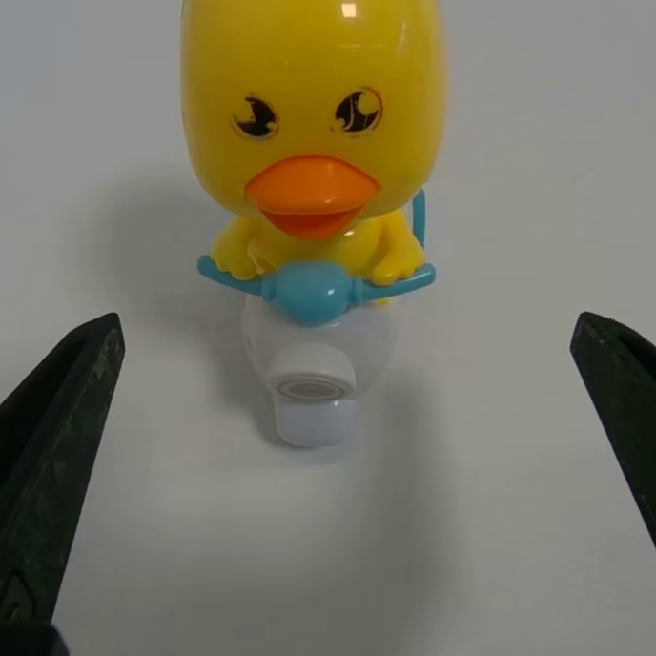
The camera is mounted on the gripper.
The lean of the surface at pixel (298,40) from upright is 44 degrees.
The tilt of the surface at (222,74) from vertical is 31 degrees.
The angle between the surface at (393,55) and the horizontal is 55 degrees.
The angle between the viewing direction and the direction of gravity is 27 degrees.
